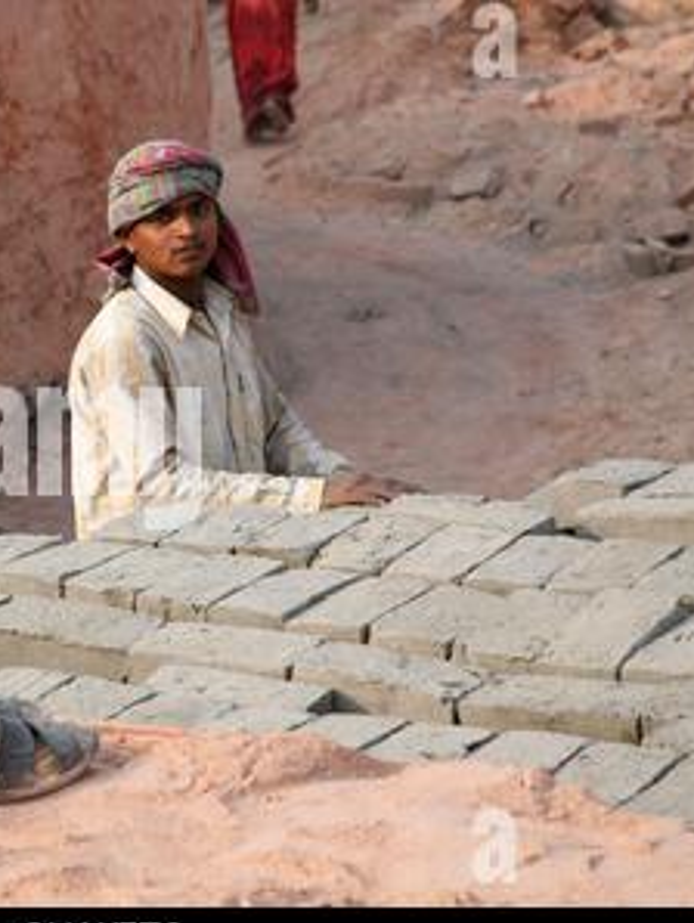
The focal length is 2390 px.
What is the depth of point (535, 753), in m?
3.950
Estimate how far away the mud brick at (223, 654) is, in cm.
464.8
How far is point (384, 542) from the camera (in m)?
5.117
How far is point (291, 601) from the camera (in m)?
4.832
